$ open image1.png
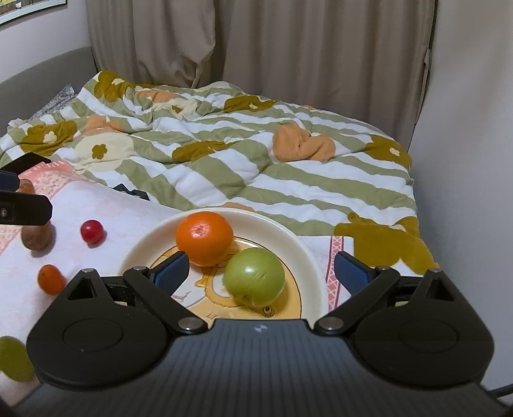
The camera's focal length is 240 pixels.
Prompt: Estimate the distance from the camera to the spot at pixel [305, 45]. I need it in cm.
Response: 103.1

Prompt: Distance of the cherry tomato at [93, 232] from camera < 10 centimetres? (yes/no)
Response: No

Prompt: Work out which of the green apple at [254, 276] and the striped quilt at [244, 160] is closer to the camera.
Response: green apple

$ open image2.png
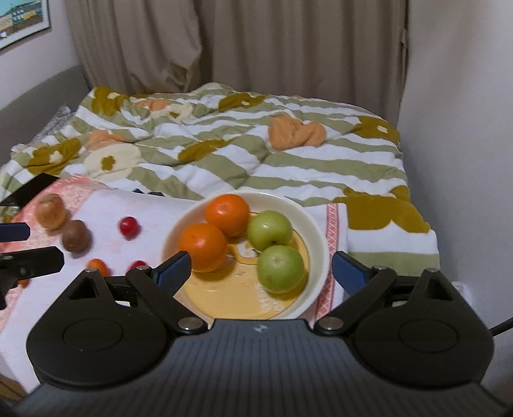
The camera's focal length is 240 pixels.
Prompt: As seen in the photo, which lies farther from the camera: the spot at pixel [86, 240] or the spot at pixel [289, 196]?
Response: spot at pixel [289, 196]

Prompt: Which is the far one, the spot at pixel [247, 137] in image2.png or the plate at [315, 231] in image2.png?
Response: spot at pixel [247, 137] in image2.png

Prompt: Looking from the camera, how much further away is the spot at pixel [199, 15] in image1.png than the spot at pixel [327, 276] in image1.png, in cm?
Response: 70.1

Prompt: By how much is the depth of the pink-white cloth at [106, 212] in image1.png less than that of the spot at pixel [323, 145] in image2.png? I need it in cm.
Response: 51.3

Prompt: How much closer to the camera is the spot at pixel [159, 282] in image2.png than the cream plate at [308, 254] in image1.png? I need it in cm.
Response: 13.6

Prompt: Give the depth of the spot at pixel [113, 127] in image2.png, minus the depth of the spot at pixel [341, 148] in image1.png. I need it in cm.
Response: 17.3

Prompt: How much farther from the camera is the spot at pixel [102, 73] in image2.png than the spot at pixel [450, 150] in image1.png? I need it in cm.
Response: 65.4

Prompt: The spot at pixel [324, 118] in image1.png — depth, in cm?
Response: 103.0

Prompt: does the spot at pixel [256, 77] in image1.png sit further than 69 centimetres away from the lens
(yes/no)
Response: Yes

